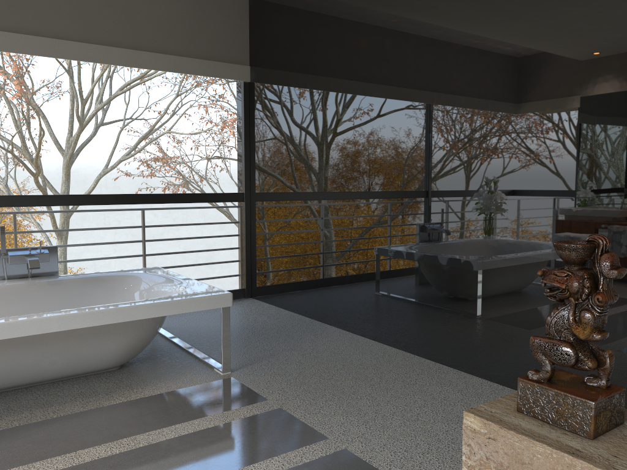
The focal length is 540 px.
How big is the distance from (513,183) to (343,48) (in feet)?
6.08

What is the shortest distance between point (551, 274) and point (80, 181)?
19.4ft

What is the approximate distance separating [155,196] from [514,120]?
3229 mm

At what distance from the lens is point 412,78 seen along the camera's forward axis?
142 inches

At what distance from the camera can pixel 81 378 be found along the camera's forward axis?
3279mm

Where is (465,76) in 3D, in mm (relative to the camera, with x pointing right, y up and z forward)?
(910, 922, 3262)

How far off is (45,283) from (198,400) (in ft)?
5.25

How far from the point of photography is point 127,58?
4689mm

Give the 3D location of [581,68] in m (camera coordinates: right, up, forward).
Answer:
(1.33, 0.79, 2.68)

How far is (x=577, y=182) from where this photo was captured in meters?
2.73

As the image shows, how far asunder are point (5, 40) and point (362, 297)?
11.0ft

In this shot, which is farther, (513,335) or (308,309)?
(308,309)

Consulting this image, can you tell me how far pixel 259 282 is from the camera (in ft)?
17.8

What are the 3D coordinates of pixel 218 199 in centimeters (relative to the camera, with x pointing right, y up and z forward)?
(-93, 30, 532)

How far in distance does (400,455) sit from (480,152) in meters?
1.77

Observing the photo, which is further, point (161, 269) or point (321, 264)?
point (321, 264)

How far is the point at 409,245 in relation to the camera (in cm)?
371

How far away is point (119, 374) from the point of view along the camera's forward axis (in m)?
3.34

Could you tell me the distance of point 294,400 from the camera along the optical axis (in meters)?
2.94

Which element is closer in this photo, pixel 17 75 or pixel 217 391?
pixel 217 391

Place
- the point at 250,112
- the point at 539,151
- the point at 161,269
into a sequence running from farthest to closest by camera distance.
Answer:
the point at 250,112 > the point at 161,269 > the point at 539,151

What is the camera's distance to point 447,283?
3454 mm

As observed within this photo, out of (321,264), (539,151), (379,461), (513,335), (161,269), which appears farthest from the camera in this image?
(321,264)
